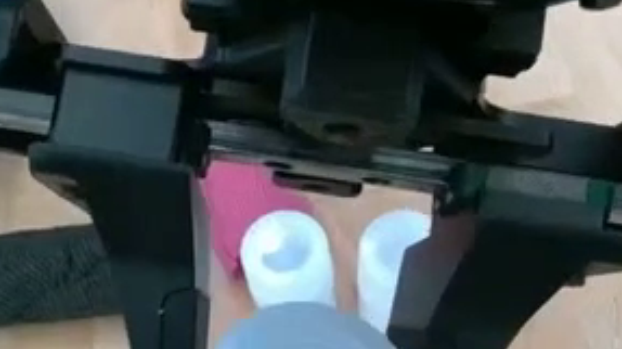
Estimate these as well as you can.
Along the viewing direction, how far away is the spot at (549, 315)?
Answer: Roughly 28.6 cm.
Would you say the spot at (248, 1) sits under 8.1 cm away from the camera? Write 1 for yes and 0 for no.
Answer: 0
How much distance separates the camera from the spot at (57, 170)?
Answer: Around 11.7 cm.
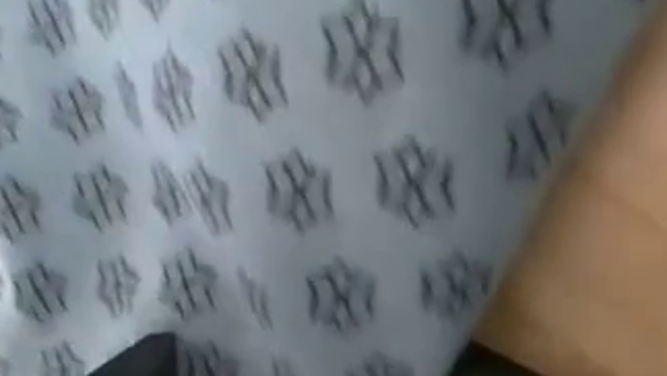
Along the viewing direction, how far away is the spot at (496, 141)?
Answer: Roughly 8.5 cm.
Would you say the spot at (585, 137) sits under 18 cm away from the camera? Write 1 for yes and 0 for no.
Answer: 1
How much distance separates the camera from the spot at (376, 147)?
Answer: Around 8.8 cm.
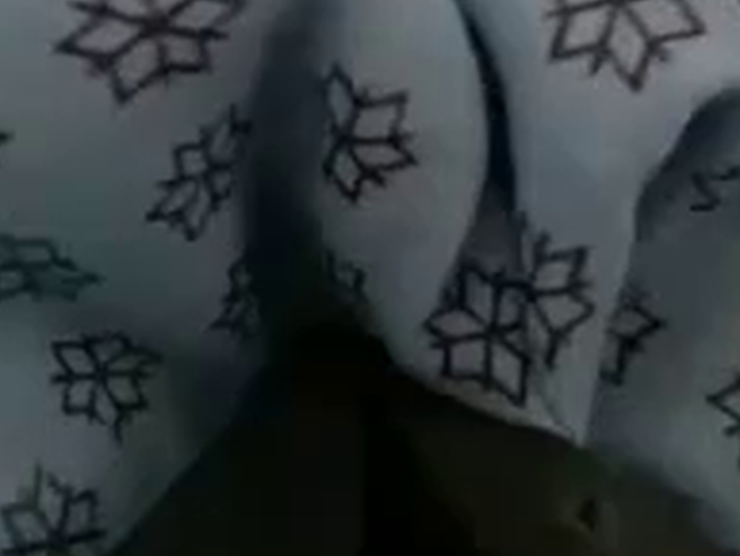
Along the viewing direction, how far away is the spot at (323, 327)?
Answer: Roughly 10.1 cm.
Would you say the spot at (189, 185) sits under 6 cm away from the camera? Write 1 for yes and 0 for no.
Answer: 0
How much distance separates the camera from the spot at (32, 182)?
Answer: Around 8.6 cm.
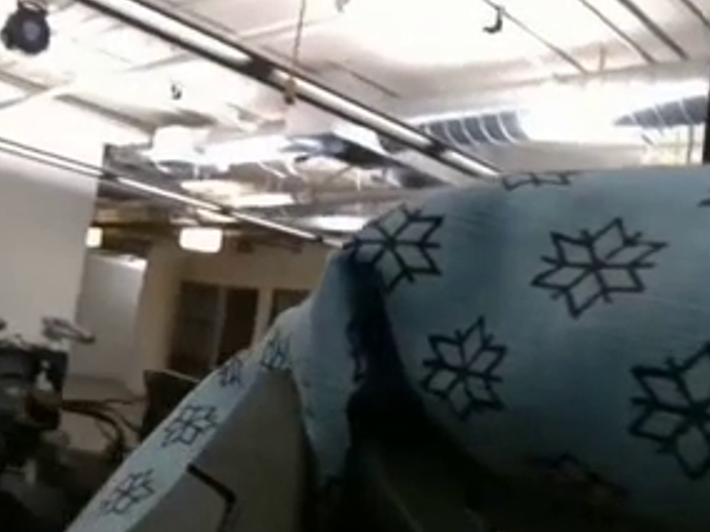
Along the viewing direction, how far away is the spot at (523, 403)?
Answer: Roughly 8.5 cm.
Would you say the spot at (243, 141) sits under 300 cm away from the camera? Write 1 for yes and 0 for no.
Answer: 0
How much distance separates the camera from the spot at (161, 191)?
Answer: Around 476.0 cm.
